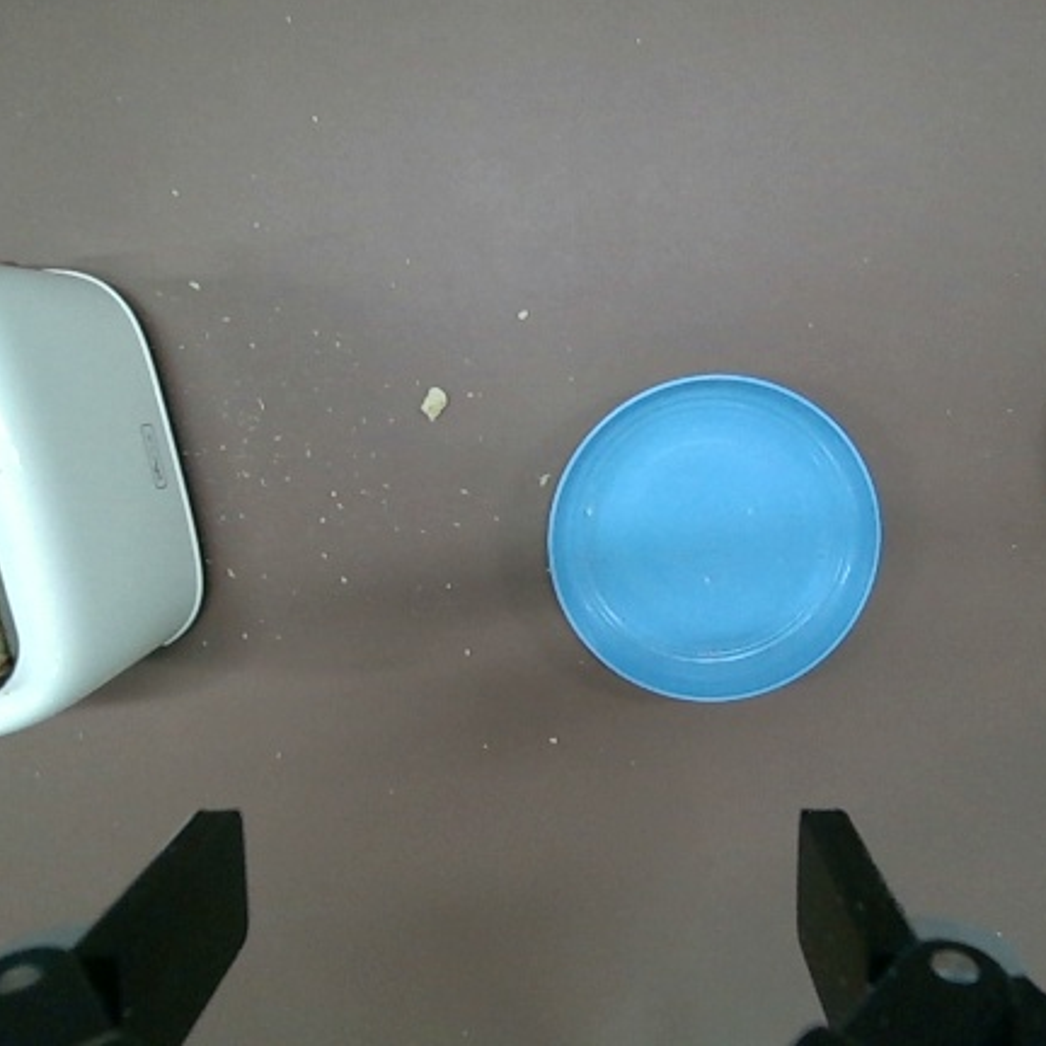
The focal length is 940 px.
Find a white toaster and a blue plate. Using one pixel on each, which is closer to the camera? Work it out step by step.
White toaster: at (25, 357), depth: about 42.7 cm
Blue plate: at (713, 519), depth: about 57.4 cm
Comparison: 42.7 < 57.4
Answer: white toaster
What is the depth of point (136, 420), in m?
0.518
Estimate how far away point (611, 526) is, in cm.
57.3
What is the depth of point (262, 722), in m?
0.594
